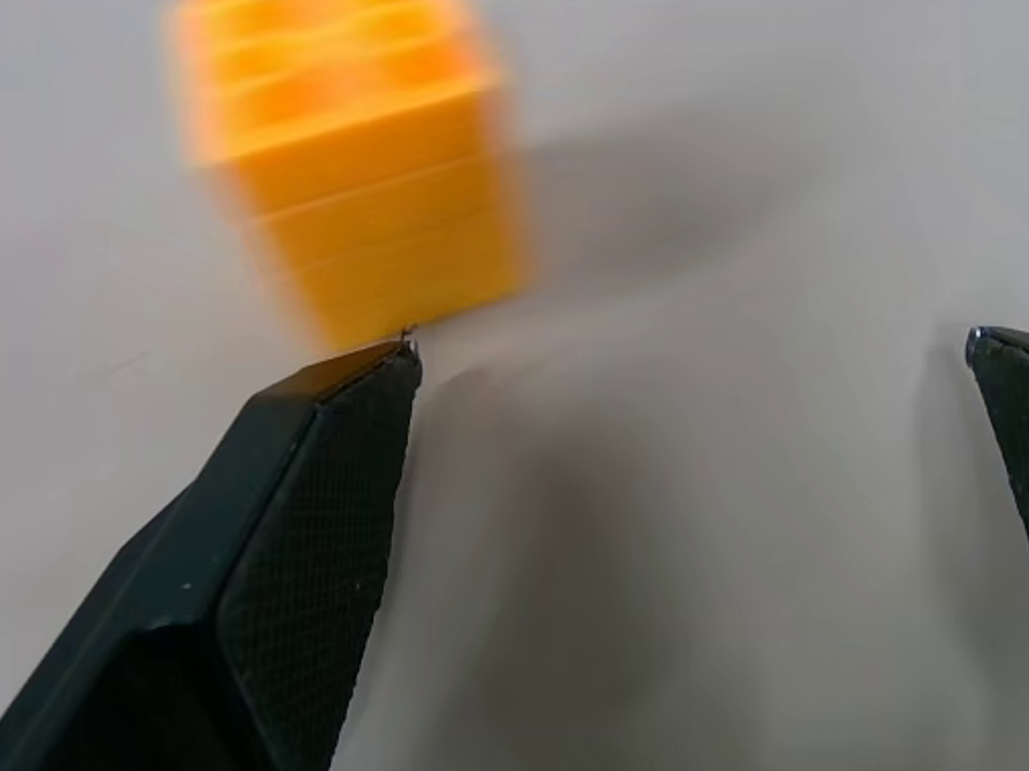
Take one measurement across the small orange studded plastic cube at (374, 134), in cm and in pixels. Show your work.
Actual span ≈ 3.1 cm
Edges: (216, 174), (500, 103)
Span in pixels = √((500 - 216)² + (174 - 103)²) = 293 px
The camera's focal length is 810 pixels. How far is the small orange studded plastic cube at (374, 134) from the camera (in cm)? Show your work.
Distance = focal length × actual span / span in pixels = 810 × 3.1 / 293 = 8.6 cm
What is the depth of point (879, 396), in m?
0.112
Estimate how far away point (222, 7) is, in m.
0.092
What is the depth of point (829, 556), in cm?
9.8
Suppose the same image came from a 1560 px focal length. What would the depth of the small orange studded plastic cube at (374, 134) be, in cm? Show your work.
Distance = focal length × actual span / span in pixels = 1560 × 3.1 / 293 = 16.5 cm
